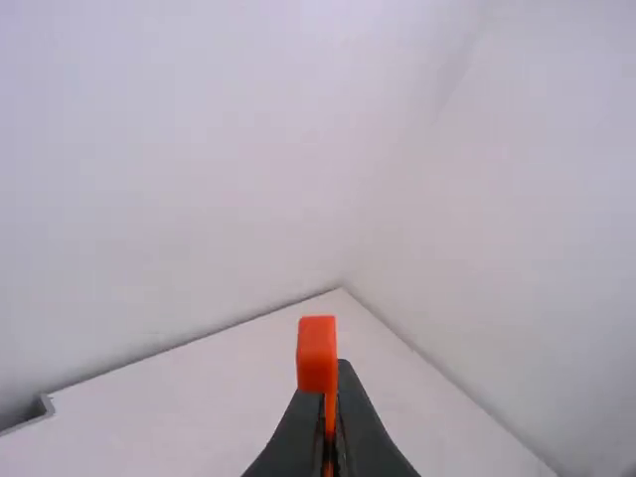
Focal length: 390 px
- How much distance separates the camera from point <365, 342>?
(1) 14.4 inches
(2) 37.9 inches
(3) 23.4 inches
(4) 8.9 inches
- 2
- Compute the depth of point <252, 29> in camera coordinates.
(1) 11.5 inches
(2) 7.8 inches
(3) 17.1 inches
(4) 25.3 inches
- 3
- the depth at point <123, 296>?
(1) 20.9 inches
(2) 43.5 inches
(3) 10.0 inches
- 1
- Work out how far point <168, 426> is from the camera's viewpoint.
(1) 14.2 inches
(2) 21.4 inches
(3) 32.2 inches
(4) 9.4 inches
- 2
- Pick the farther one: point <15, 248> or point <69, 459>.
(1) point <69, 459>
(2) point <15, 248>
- 1
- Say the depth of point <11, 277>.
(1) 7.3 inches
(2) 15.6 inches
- 2
